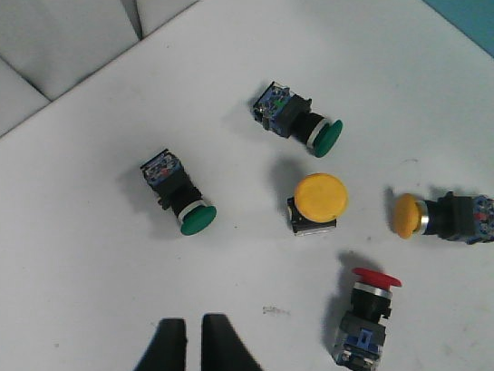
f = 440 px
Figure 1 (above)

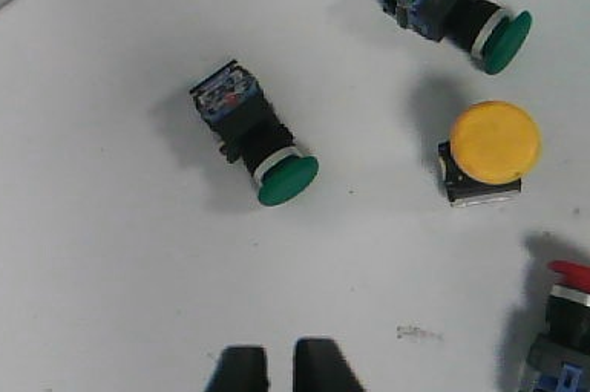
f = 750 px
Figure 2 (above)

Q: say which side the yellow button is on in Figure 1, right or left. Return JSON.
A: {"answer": "right"}
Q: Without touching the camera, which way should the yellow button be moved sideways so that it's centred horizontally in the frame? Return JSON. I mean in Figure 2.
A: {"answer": "left"}
